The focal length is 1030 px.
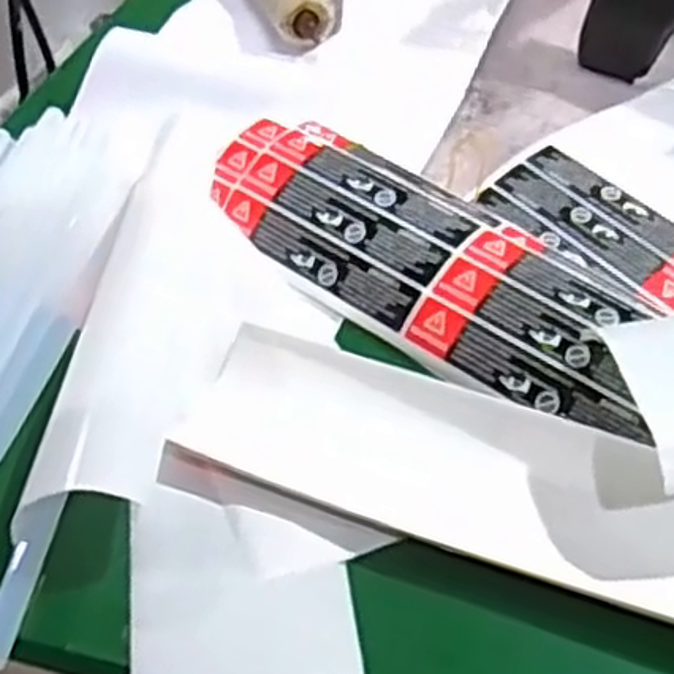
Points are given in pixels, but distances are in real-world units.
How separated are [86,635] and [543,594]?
161mm

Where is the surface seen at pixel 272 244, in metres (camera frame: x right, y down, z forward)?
(-0.031, -0.046, 0.500)

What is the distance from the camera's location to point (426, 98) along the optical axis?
65.2cm

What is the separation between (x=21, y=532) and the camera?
15.30 inches

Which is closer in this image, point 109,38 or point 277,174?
point 277,174

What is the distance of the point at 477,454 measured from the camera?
41.9 cm

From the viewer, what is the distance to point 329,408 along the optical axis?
1.436ft

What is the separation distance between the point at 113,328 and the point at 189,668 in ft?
0.49

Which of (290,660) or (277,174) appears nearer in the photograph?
(290,660)

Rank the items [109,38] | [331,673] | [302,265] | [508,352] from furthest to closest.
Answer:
1. [109,38]
2. [302,265]
3. [508,352]
4. [331,673]

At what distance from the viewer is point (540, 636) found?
1.205ft

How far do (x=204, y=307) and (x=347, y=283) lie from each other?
0.07 m

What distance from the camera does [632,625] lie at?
1.213 feet

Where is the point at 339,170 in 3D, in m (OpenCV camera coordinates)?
(0.001, -0.084, 0.508)

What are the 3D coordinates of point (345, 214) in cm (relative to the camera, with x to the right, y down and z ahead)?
(0.4, -6.0, 49.3)

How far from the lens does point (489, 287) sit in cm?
45.7

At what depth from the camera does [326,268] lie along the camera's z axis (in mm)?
487

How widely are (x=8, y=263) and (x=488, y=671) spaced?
0.27m

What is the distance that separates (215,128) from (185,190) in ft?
0.17

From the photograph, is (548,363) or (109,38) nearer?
(548,363)

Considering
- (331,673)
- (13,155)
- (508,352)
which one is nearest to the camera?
(331,673)

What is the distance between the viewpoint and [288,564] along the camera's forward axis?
0.38m

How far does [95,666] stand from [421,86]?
0.42m
